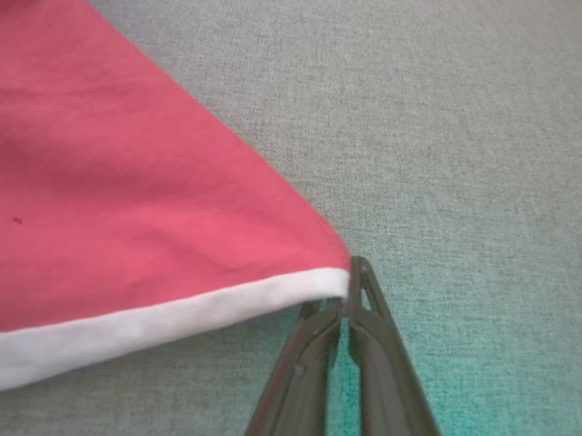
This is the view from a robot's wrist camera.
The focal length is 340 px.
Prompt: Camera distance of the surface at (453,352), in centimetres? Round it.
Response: 10 cm.

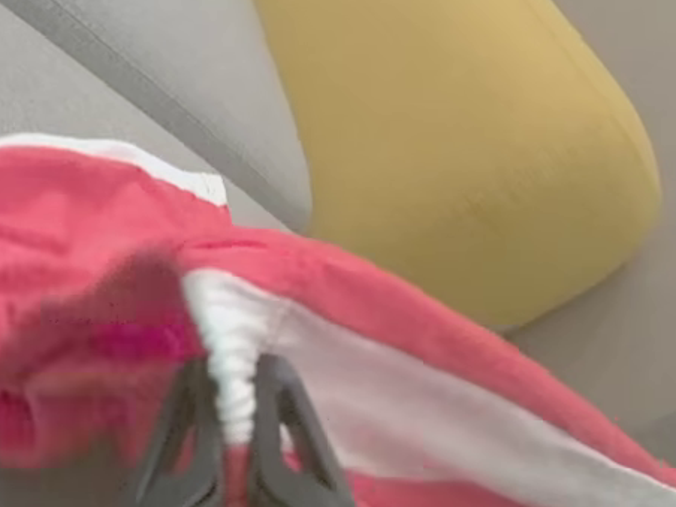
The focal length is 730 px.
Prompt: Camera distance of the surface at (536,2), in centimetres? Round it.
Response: 97 cm.

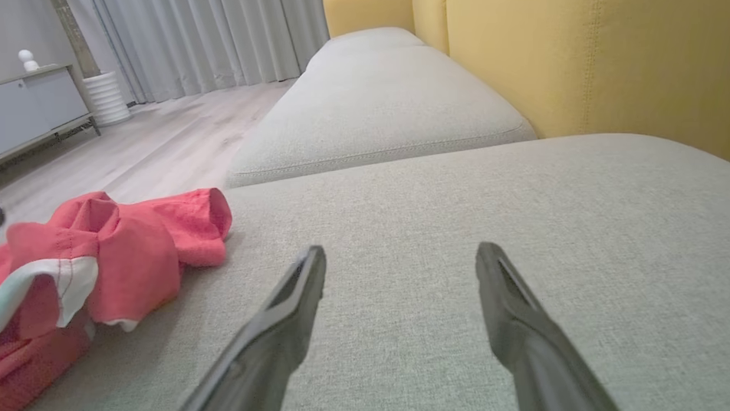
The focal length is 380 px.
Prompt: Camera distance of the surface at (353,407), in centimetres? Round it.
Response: 18 cm.

